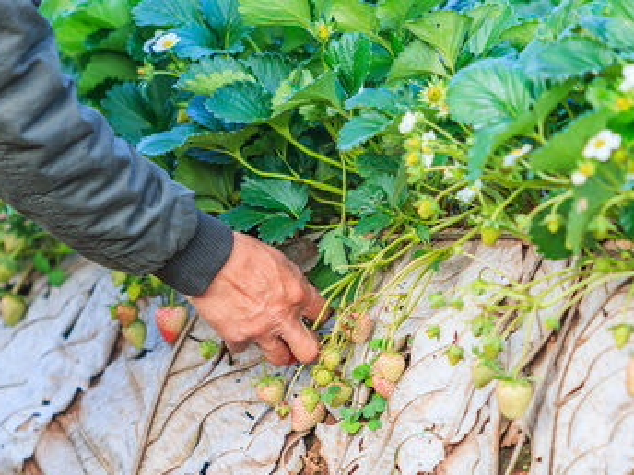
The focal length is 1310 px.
**Question:** Calculate the distance from the green leaf located at x=568, y=57 to the dark jacket cuff located at x=199, y=258. Measure in cm. Just the number.
**Answer:** 48

**Question:** How long is the green leaf located at x=568, y=57 please? Measure in cm. Just the number.
**Answer:** 8

**Question:** I'm trying to tell which is farther from the camera, the green leaf located at x=568, y=57 or the dark jacket cuff.
**Answer:** dark jacket cuff

